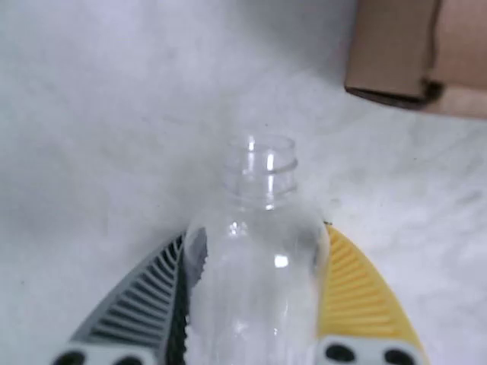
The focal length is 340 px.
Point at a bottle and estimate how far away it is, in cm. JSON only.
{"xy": [256, 246], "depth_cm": 12.5}
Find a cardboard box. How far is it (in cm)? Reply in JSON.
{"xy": [418, 51], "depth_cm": 5.9}
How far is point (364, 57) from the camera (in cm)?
9.0
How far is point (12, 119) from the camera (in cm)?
11.5
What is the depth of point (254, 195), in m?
0.133
